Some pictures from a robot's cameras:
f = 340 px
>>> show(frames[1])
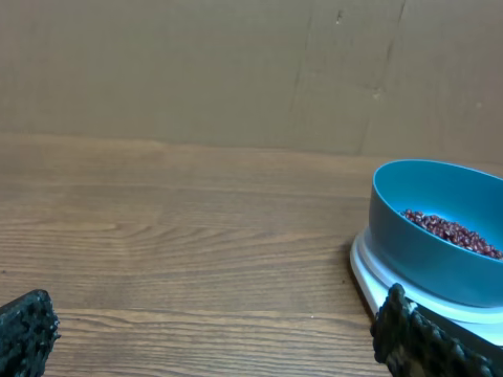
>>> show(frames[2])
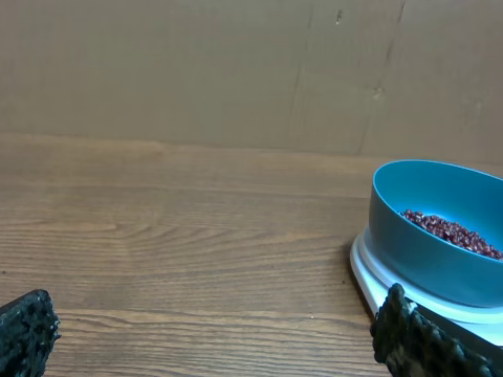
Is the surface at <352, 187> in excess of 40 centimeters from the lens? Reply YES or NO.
YES.
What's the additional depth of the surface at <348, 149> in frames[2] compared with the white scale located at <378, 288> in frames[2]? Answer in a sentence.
The additional distance from the camera to the surface at <348, 149> in frames[2], beyond the white scale located at <378, 288> in frames[2], is 34.1 centimeters.
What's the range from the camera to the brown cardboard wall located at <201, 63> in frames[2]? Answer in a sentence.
The brown cardboard wall located at <201, 63> in frames[2] appears at a camera distance of 55.1 centimeters.
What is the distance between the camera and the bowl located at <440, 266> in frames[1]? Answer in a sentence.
The distance from the camera to the bowl located at <440, 266> in frames[1] is 27.1 centimeters.
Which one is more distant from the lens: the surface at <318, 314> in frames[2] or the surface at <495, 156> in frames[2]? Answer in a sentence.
Of the surface at <318, 314> in frames[2] and the surface at <495, 156> in frames[2], the more remote from the camera is the surface at <495, 156> in frames[2].
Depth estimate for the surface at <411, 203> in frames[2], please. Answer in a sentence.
Seen from the camera, the surface at <411, 203> in frames[2] lies at a depth of 39.7 centimeters.
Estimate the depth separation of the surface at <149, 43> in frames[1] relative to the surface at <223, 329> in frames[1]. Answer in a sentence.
The depth of the surface at <149, 43> in frames[1] minus the depth of the surface at <223, 329> in frames[1] comes out to 24.3 centimeters.
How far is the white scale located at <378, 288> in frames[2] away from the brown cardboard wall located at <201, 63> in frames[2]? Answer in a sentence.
The actual distance between the white scale located at <378, 288> in frames[2] and the brown cardboard wall located at <201, 63> in frames[2] is close to 42.4 centimeters.
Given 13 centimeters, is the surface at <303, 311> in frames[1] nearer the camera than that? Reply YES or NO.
NO.
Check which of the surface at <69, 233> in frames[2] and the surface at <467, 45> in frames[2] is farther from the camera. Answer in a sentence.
Comparing the surface at <467, 45> in frames[2] and the surface at <69, 233> in frames[2], the more distant object is the surface at <467, 45> in frames[2].
